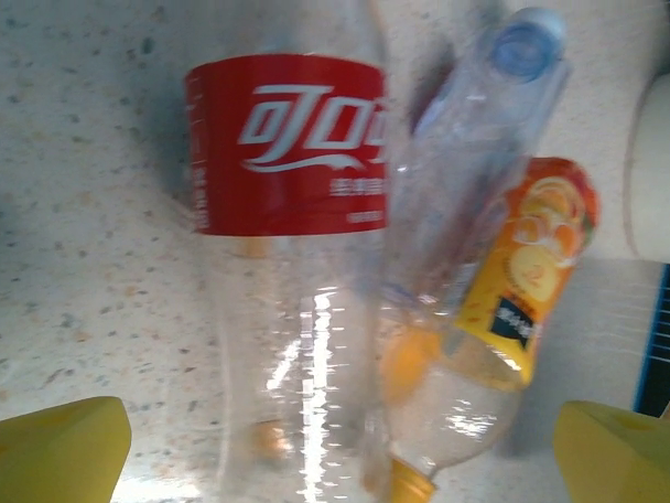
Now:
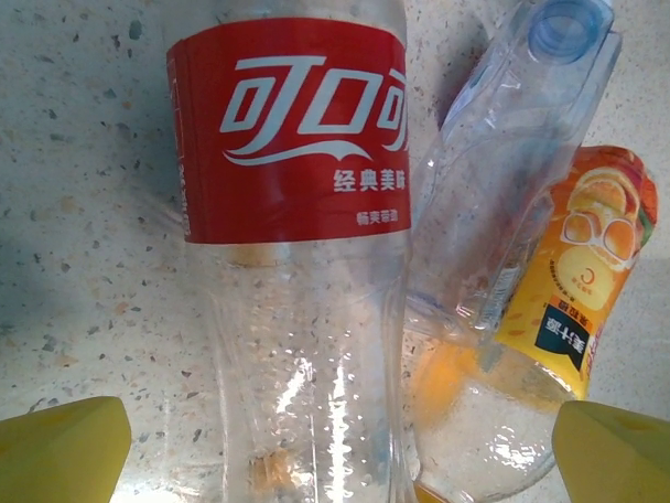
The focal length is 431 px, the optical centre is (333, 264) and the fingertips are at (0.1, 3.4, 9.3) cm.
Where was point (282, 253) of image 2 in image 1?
[285, 246]
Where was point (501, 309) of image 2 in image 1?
[461, 299]
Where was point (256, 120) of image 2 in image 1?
[273, 135]
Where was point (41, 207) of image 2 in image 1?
[63, 201]
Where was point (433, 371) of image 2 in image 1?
[400, 353]
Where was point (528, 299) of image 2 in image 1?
[484, 291]
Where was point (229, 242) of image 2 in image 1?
[242, 234]
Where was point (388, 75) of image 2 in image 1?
[378, 102]
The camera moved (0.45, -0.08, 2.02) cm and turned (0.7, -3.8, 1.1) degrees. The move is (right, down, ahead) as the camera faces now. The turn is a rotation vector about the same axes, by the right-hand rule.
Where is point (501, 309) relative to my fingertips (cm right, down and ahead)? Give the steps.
Same point in image 1: (461, 299)
Lens distortion: small
Corrected for the turn = (461, 299) rotated by (-0.7, 3.8, -1.1) degrees = (494, 302)
Disparity in x = 494 - 501 = -7 px, too small to triangulate
Estimated depth ≈ 15.7 cm
Right of the camera = (x - centre x) × depth / focal length = (501 - 333) × 15.7 / 431 = 6.1 cm
Down from the camera = (y - centre y) × depth / focal length = (309 - 264) × 15.7 / 431 = 1.6 cm
From the fingertips = (right, down, depth) - fingertips = (6.1, 1.6, 15.7) - (0.1, 3.4, 9.3) = (6.0, -1.8, 6.4) cm
Would the fingertips close on that exact spot? no
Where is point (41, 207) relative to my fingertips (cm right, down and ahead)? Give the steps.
Same point in image 1: (63, 201)
Lens distortion: small
Corrected for the turn = (63, 201) rotated by (-0.7, 3.8, -1.1) degrees = (101, 213)
Disparity in x = 101 - 41 = 60 px
Pixels from centre = 101 - 333 = -232 px
Depth = (focal length × move right - pixels from centre × move ahead) / disparity = (431 × 0.45 - (-232) × 2.02) / 60 = (193.95 - (-468.64)) / 60 = 662.59 / 60 = 11.0 cm
Right of the camera = (x - centre x) × depth / focal length = (41 - 333) × 11.0 / 431 = -7.5 cm
Down from the camera = (y - centre y) × depth / focal length = (207 - 264) × 11.0 / 431 = -1.5 cm
From the fingertips = (right, down, depth) - fingertips = (-7.5, -1.5, 11.0) - (0.1, 3.4, 9.3) = (-7.6, -4.9, 1.7) cm
Would the fingertips close on that exact spot? no
